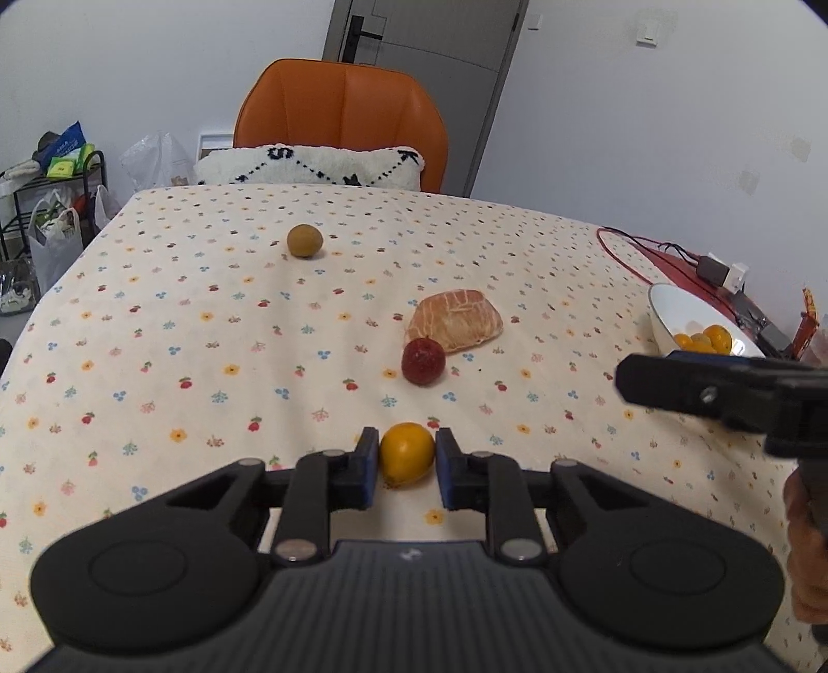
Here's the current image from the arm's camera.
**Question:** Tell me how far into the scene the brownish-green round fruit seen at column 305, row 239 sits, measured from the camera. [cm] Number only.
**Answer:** 27.5

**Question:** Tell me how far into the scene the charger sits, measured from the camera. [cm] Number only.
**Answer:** 55.0

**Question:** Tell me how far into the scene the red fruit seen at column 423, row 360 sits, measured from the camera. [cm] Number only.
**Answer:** 20.3

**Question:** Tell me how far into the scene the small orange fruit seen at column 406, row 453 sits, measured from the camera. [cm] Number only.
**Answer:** 14.1

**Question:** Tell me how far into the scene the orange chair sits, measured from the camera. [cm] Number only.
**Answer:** 74.6

